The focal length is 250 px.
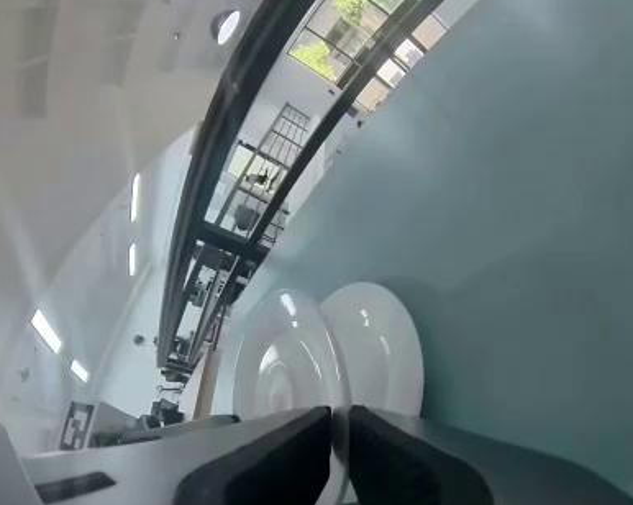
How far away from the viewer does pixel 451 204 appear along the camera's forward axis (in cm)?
17.2

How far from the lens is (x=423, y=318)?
151 millimetres

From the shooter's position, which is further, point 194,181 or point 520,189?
point 194,181

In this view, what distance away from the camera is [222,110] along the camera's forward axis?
18.88 inches

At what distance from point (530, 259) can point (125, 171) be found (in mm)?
3640

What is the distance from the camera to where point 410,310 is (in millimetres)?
164

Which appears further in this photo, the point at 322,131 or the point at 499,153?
the point at 322,131

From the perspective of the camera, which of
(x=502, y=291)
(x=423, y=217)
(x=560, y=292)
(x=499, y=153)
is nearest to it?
(x=560, y=292)

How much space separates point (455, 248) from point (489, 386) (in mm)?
91

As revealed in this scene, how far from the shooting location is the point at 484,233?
0.137 metres

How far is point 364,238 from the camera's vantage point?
0.849 feet

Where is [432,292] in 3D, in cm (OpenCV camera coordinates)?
(7.7, 2.6, 15.4)

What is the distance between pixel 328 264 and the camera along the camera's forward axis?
30.5 centimetres

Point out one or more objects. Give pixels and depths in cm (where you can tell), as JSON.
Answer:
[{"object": "plate", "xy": [279, 361]}, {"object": "pale disc", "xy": [386, 336], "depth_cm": 16.5}, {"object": "table", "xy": [550, 197], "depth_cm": 10.5}]

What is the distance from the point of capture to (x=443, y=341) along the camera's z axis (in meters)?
0.130

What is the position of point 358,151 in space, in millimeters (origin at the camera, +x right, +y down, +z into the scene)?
(63, -158, 376)

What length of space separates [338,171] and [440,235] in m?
0.276

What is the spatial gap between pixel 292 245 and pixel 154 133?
13.436 feet
